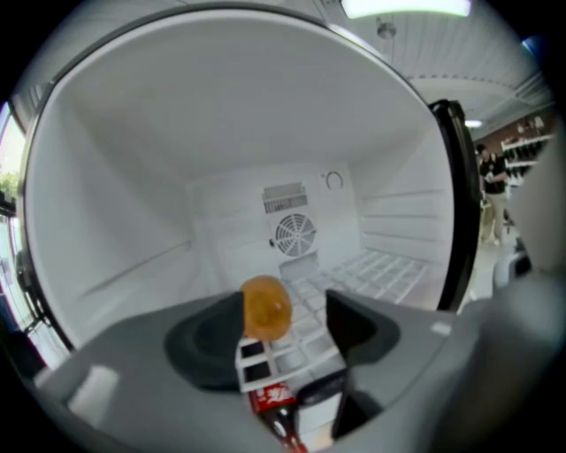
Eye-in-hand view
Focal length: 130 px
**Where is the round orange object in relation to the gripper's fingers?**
The round orange object is next to the gripper's left finger.

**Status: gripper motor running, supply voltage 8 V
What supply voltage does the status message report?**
8 V

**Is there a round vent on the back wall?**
Yes, there is.

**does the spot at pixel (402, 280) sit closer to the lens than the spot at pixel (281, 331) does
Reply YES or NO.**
NO

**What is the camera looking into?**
An open white fridge or freezer

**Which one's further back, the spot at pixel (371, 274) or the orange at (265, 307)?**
the spot at pixel (371, 274)

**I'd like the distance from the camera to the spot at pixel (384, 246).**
approx. 24.9 cm

